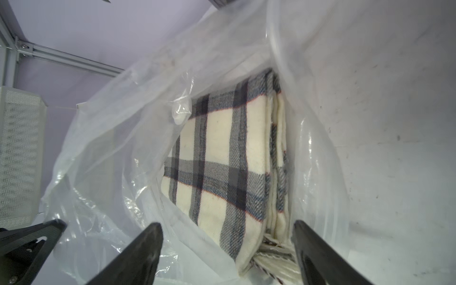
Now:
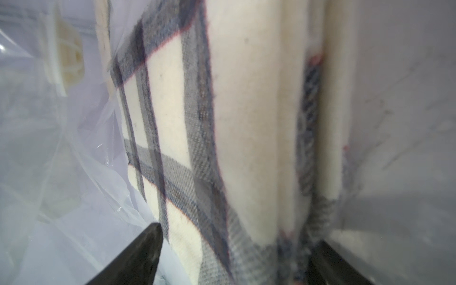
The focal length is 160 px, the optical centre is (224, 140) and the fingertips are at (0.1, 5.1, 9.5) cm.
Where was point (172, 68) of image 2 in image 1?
[225, 119]
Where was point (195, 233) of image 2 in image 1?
[223, 203]
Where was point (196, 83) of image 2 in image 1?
[238, 127]
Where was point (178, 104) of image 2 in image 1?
[227, 134]
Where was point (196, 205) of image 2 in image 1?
[227, 184]
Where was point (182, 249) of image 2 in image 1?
[209, 221]
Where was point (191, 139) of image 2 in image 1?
[232, 149]
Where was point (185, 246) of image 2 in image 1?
[212, 218]
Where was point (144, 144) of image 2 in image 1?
[190, 157]
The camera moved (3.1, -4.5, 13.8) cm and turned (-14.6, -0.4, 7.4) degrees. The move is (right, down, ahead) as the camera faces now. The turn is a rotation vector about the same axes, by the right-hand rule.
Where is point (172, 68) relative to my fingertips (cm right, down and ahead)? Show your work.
Same point in image 1: (225, 119)
Lens distortion: small
Without the rotation = (225, 119) rotated by (14.6, 0.4, -7.4) degrees = (221, 75)
Disparity in x = 221 - 172 = 49 px
Pixels from centre = 221 - 224 = -3 px
Depth = (focal length · move right - pixels from centre · move ahead) / disparity = (160 · 3.1 - (-3) · 13.8) / 49 = (496 - (-41.4)) / 49 = 537.4 / 49 = 11.0 cm
Right of the camera ≈ -3.6 cm
Down from the camera ≈ -4.6 cm
From the fingertips = (right, down, depth) - fingertips = (-3.6, -4.6, 11.0) - (0.1, 5.1, 9.5) = (-3.7, -9.7, 1.5) cm
Would the fingertips close on that exact spot? no
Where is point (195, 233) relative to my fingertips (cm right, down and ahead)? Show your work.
Same point in image 1: (223, 203)
Lens distortion: small
Without the rotation = (223, 203) rotated by (14.6, 0.4, -7.4) degrees = (229, 159)
Disparity in y = 159 - 233 = -74 px
Pixels from centre = 159 - 140 = 19 px
Depth = (focal length · move down - pixels from centre · move ahead) / disparity = (160 · (-4.5) - 19 · 13.8) / (-74) = (-720 - 262.2) / (-74) = -982.2 / (-74) = 13.3 cm
Right of the camera ≈ -2.5 cm
Down from the camera ≈ 7.2 cm
From the fingertips = (right, down, depth) - fingertips = (-2.5, 7.2, 13.3) - (0.1, 5.1, 9.5) = (-2.6, 2.1, 3.8) cm
Would the fingertips close on that exact spot? no
